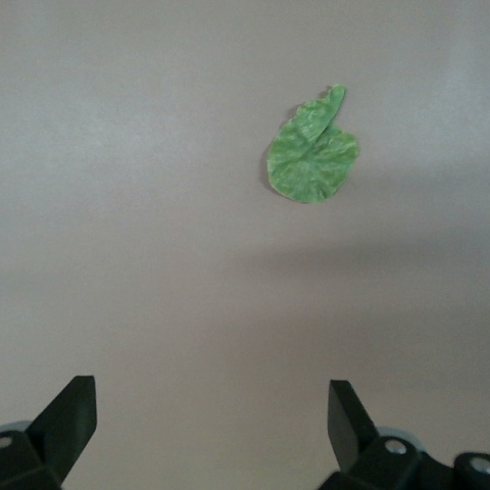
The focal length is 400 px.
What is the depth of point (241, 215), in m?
0.53
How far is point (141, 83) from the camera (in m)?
0.49
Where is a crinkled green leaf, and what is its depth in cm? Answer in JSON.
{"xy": [310, 157], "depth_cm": 50.5}
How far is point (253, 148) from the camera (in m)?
0.51
